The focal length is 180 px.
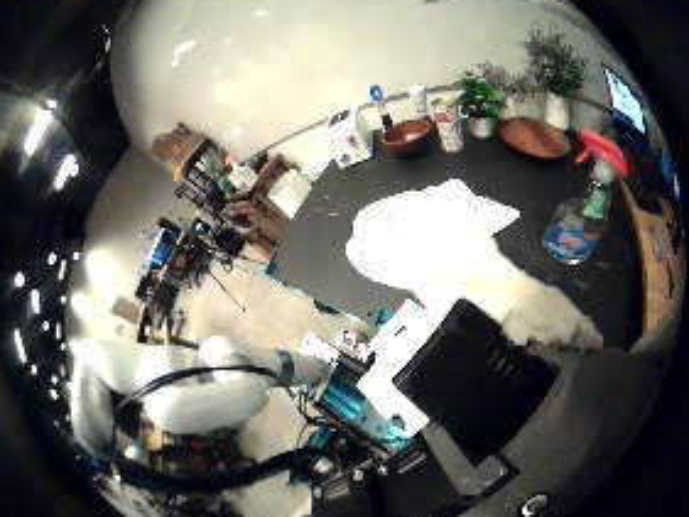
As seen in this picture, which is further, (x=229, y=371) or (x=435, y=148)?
(x=435, y=148)

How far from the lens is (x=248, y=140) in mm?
1406

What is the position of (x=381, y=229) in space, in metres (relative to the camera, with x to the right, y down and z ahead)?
(0.090, -0.072, 0.446)

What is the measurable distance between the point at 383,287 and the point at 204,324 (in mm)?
3362

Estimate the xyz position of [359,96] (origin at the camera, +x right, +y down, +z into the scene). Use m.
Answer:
(0.075, -0.833, 0.758)

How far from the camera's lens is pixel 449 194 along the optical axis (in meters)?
0.422

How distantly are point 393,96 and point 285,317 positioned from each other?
1.833 metres

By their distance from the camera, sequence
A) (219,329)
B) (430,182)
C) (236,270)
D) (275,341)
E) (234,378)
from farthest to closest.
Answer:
(236,270) → (219,329) → (275,341) → (430,182) → (234,378)

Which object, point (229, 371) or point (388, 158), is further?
point (388, 158)

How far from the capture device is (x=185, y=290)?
3.945 m

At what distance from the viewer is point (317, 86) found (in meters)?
0.771

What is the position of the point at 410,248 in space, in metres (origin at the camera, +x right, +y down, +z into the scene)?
(0.153, -0.023, 0.415)

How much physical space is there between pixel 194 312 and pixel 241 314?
1.990 metres

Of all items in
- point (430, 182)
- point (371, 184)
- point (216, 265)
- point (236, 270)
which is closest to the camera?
point (430, 182)

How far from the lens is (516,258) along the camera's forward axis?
0.304 metres

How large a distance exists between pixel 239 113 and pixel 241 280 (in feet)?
6.831

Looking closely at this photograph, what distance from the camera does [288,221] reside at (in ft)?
5.144

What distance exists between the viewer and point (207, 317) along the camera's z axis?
258.7cm

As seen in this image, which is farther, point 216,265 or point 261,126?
point 216,265

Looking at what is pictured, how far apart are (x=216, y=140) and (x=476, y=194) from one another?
7.756ft

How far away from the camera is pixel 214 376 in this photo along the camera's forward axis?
0.226m

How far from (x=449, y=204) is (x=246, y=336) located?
2.212 meters

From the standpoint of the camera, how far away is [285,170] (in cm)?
141.9
